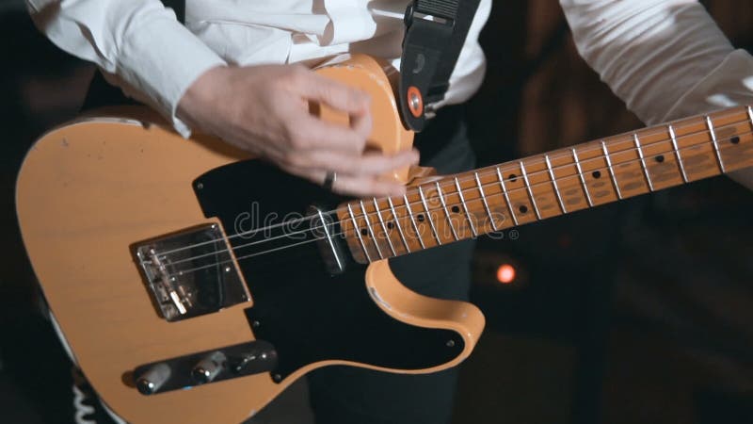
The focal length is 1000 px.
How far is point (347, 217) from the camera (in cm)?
84.5
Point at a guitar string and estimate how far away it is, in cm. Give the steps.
Location: (399, 206)
Endpoints: (159, 253), (738, 122)
Size in the image = √((738 - 159)² + (253 - 122)²) = 594 px
Real size ≈ 50.0 cm
Distance = focal length · real size / size in the image = 1000 · 50.0 / 594 = 84.2 cm
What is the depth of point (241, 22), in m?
0.85
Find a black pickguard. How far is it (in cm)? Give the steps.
Location: (307, 281)
Endpoints: (207, 173), (393, 367)
Size in the image = √((393 - 207)² + (367 - 173)²) = 269 px
Real size ≈ 23.7 cm
Distance = focal length · real size / size in the image = 1000 · 23.7 / 269 = 88.1 cm
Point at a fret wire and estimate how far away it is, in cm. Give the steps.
Location: (465, 206)
Endpoints: (456, 175), (475, 236)
Size in the image = √((475 - 456)² + (236 - 175)²) = 64 px
Real size ≈ 5.1 cm
Distance = focal length · real size / size in the image = 1000 · 5.1 / 64 = 79.7 cm
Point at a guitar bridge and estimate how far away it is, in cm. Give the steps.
Location: (190, 273)
Endpoints: (136, 257), (246, 290)
Size in the image = √((246 - 136)² + (290 - 257)²) = 115 px
Real size ≈ 10.2 cm
Distance = focal length · real size / size in the image = 1000 · 10.2 / 115 = 88.7 cm
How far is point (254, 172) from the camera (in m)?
0.85
